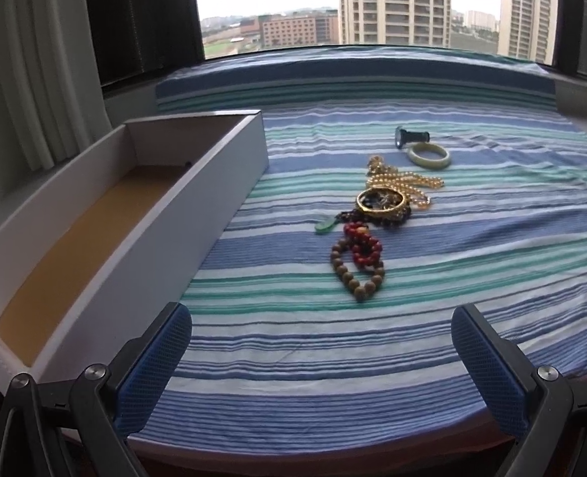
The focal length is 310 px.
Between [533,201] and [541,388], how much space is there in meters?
0.46

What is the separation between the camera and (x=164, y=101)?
0.76m

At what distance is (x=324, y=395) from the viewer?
0.23 meters

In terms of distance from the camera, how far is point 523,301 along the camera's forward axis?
0.26 meters

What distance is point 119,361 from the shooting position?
0.07 m

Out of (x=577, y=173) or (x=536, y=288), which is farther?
(x=577, y=173)

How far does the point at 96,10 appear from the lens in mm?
663

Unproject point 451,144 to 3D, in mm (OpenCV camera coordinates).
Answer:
(305, -180, 525)

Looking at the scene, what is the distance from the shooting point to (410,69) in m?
0.69

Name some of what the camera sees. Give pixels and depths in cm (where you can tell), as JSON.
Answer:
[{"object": "pearl-gold necklace", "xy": [403, 181]}, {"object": "pale jade bangle", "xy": [428, 156]}, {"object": "dark watch", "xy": [411, 135], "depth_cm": 50.9}, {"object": "white open box", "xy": [227, 181], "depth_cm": 39.2}, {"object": "red bead bracelet", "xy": [364, 243]}, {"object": "gold bangle", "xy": [380, 202]}]

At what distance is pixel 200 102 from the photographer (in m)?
0.76

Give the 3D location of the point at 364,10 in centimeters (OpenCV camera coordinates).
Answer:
(21.7, -73.4, 78.5)

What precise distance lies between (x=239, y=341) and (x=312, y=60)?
27.43 inches

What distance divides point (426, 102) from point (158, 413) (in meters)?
0.85

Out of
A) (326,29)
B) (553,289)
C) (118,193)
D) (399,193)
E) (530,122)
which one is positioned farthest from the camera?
(326,29)

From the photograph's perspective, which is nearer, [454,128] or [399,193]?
[399,193]

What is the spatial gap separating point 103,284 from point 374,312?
0.794ft

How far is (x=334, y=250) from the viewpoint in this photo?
1.142ft
